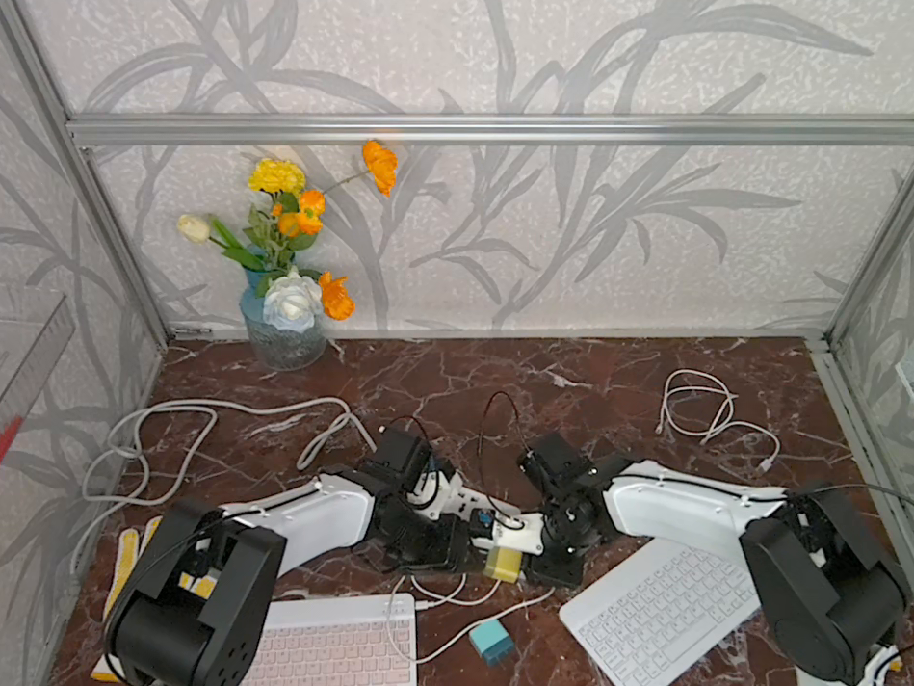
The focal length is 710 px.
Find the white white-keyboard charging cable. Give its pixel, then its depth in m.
(693, 405), 1.142 m
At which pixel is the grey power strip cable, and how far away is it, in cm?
(280, 397), 114.9 cm
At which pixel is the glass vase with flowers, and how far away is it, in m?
(286, 305), 0.899 m
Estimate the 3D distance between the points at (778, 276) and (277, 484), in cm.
88.2
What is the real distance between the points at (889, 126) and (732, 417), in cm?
45.1
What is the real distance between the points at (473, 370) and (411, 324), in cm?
15.9
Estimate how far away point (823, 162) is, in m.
1.03
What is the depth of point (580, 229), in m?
1.12
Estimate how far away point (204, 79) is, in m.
0.93
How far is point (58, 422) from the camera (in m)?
0.99
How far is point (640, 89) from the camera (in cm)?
94.7
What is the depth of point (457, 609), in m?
0.92
